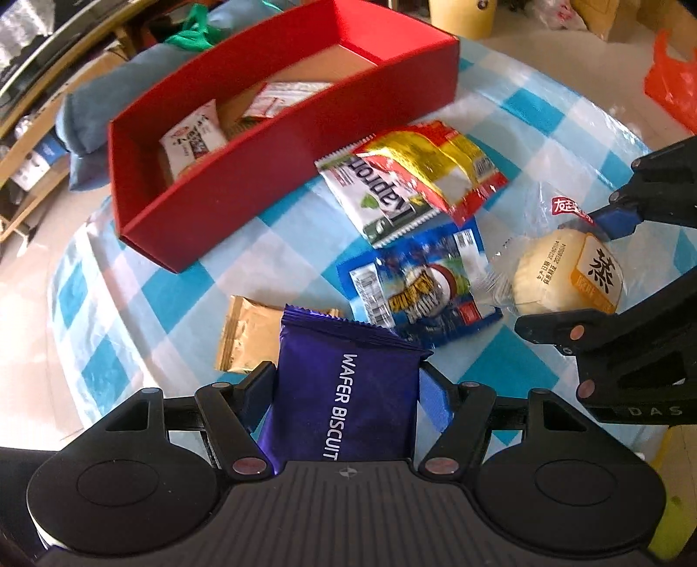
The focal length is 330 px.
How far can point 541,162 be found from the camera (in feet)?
0.712

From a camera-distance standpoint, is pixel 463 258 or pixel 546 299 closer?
pixel 546 299

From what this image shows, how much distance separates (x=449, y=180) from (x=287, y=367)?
0.146m

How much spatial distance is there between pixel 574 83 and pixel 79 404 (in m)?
1.247

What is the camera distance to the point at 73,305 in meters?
0.246

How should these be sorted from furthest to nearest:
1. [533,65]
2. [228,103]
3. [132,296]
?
1. [533,65]
2. [228,103]
3. [132,296]

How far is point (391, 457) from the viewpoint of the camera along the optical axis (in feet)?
0.416

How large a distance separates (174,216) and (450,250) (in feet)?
0.583

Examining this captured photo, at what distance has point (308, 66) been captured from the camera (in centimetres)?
29.4

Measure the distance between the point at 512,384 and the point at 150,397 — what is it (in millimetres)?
190

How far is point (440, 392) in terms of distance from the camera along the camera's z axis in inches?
4.40

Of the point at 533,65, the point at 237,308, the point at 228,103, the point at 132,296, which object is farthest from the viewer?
the point at 533,65

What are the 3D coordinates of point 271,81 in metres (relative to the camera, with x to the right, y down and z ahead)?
(-0.084, -0.233, 0.293)

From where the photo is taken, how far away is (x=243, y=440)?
6.9cm

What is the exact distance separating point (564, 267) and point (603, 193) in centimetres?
15.9

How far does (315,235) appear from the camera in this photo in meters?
0.224

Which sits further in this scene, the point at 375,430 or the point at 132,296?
the point at 132,296

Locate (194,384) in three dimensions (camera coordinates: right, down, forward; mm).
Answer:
(-108, 63, 203)

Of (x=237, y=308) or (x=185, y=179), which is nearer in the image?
(x=185, y=179)

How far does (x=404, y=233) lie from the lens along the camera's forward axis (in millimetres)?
205

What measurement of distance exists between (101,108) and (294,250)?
0.934ft

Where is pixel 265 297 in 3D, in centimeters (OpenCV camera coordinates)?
(-5.6, 0.2, 21.4)

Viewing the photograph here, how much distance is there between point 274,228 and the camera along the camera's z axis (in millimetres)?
231
